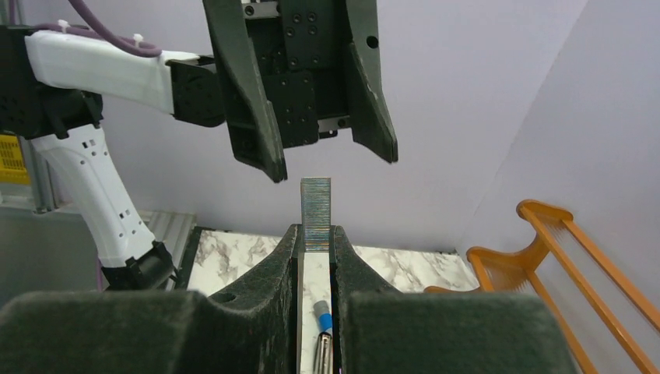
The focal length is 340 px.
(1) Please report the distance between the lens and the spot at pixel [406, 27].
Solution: 26.5 in
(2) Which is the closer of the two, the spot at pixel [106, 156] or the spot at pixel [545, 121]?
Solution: the spot at pixel [106, 156]
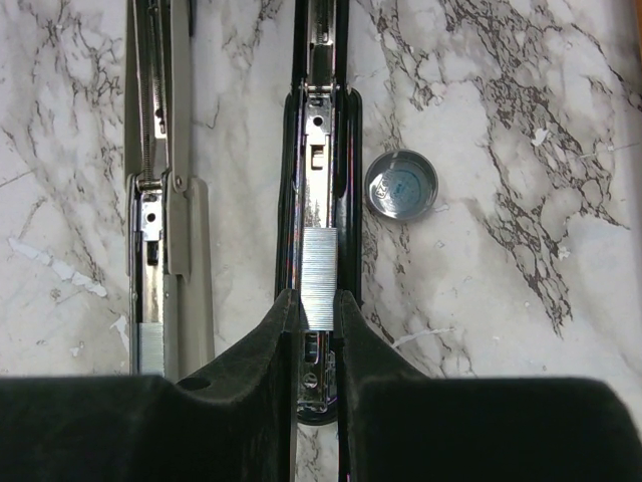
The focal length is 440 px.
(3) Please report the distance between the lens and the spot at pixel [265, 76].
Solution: 8.6 in
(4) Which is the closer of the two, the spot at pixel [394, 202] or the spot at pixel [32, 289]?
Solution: the spot at pixel [394, 202]
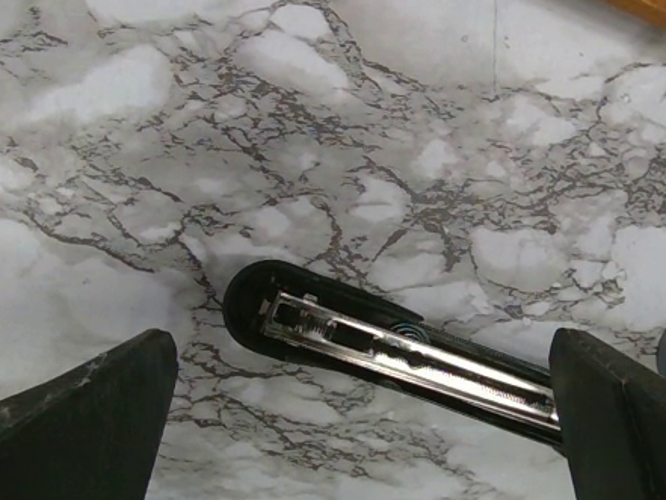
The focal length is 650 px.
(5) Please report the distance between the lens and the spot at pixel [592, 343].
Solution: 5.0 in
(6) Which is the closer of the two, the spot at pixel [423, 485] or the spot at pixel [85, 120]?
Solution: the spot at pixel [85, 120]
